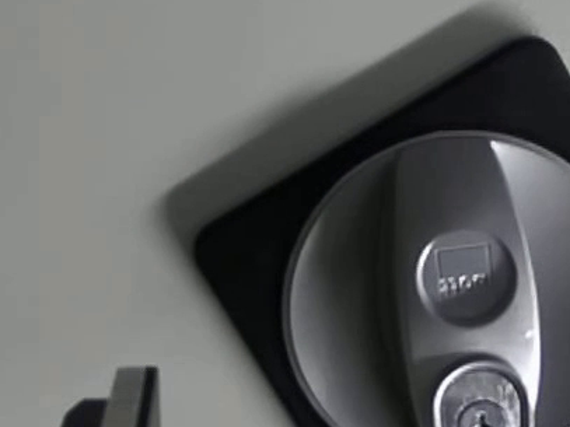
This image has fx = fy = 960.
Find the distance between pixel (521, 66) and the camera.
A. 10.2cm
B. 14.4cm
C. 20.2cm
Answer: C.
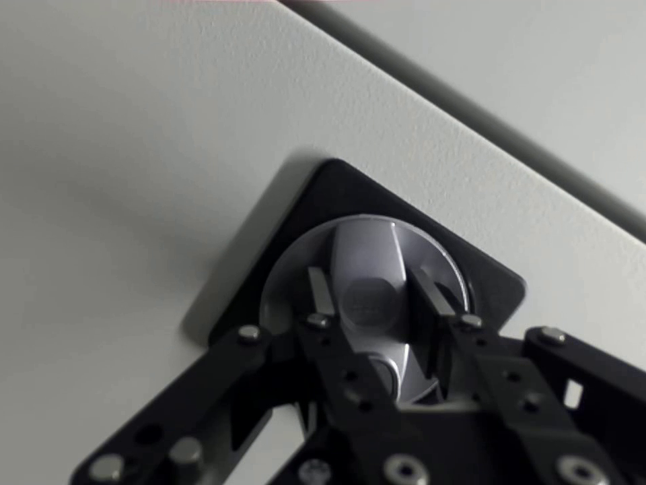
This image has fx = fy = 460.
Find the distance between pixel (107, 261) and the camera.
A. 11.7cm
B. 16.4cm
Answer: B.
